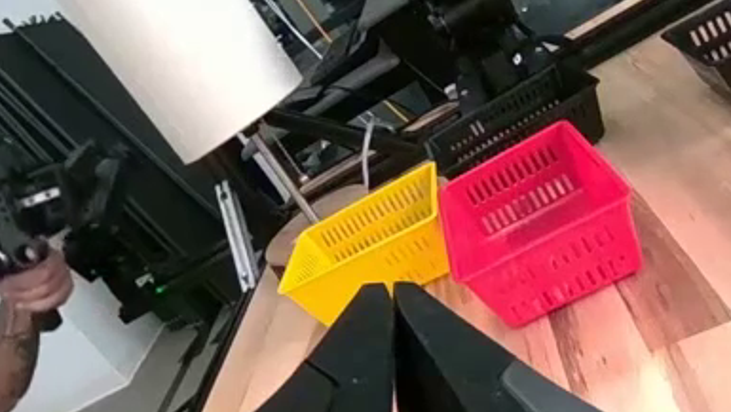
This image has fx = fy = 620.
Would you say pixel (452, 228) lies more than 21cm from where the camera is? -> yes
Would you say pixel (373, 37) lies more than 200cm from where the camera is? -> no
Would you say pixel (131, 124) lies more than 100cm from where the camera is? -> yes
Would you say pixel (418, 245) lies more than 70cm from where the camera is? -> no
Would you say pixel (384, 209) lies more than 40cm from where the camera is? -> yes
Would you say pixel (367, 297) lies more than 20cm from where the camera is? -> no
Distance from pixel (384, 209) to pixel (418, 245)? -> approx 11.2cm
